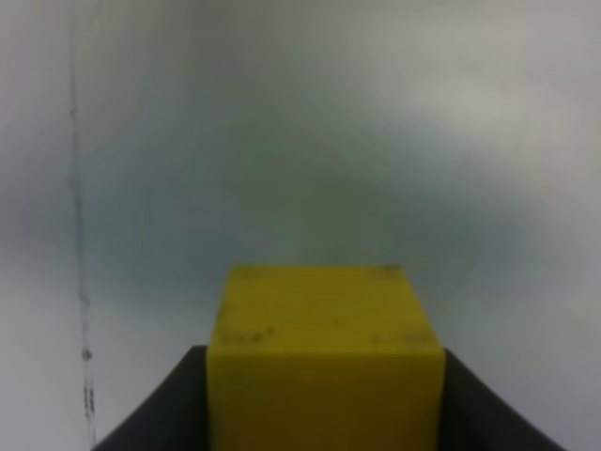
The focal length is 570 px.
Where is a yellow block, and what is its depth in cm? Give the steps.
Pixel: (326, 357)
Edges: (208, 358), (443, 358)
Apparent size = 443 - 208 = 235 px
True size ≈ 4.0 cm
Distance = focal length · true size / apparent size = 570 · 4.0 / 235 = 9.7 cm
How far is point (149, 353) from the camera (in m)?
0.179
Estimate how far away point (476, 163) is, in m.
0.151
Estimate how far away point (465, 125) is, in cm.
14.7
